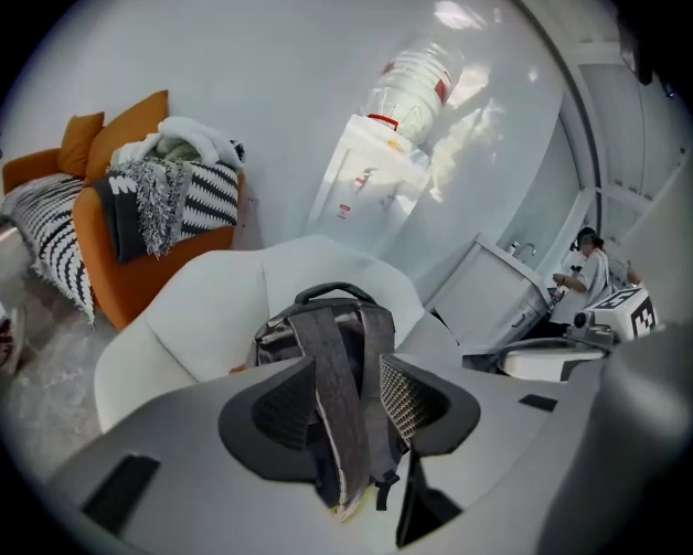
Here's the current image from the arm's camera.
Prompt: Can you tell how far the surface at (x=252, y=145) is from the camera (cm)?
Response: The distance from the camera to the surface at (x=252, y=145) is 55 centimeters.

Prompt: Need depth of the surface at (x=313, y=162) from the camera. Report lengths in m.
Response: In this image, the depth of the surface at (x=313, y=162) is roughly 0.63 meters.

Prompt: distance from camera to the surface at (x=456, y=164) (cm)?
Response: The distance between the lens and the surface at (x=456, y=164) is 68 centimeters.

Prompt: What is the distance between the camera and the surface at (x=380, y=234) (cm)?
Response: The surface at (x=380, y=234) has a depth from the camera of 55 centimeters.

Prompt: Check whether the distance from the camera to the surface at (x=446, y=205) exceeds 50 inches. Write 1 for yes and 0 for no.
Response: 0

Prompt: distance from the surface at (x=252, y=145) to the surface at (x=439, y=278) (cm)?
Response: The real-world distance between the surface at (x=252, y=145) and the surface at (x=439, y=278) is approximately 134 centimeters.

